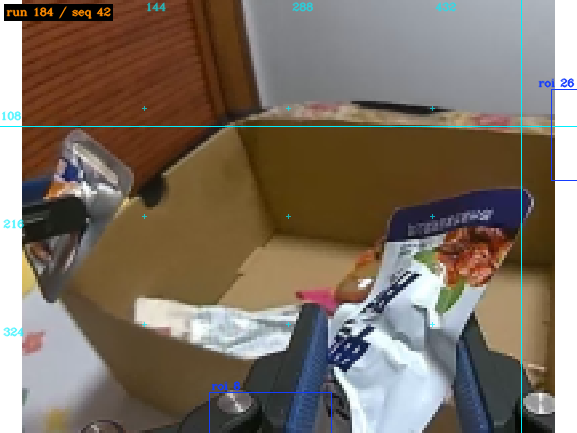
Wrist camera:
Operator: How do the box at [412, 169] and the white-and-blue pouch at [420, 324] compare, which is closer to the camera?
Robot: white-and-blue pouch
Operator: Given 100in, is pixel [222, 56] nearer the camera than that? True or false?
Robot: True
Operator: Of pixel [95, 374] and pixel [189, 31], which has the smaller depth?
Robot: pixel [95, 374]
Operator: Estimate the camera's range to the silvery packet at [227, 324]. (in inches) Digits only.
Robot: 12.1
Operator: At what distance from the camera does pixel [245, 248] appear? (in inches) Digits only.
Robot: 16.9
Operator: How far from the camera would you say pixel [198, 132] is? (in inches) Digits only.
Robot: 50.5
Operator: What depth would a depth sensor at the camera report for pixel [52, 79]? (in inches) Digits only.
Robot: 33.4
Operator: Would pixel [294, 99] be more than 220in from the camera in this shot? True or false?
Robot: False
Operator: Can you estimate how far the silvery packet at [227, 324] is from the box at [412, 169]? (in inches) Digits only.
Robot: 7.3
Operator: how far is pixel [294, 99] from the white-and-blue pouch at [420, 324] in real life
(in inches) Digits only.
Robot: 93.5
